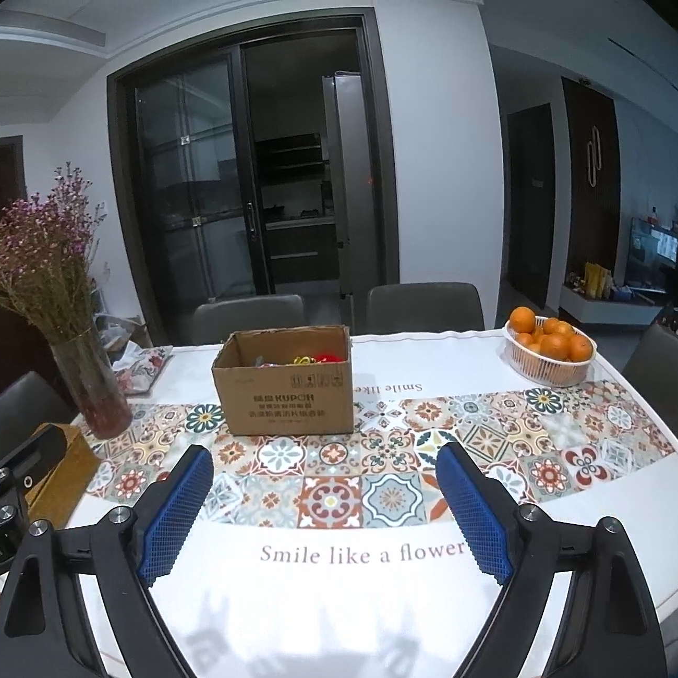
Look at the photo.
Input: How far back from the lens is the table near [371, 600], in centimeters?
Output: I'd say 30.4 centimeters.
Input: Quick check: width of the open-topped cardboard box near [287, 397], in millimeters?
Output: Roughly 231 millimeters.
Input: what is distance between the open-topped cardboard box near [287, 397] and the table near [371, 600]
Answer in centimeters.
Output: I'd say 33.8 centimeters.
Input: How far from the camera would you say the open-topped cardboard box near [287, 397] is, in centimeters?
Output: 52.6 centimeters or so.
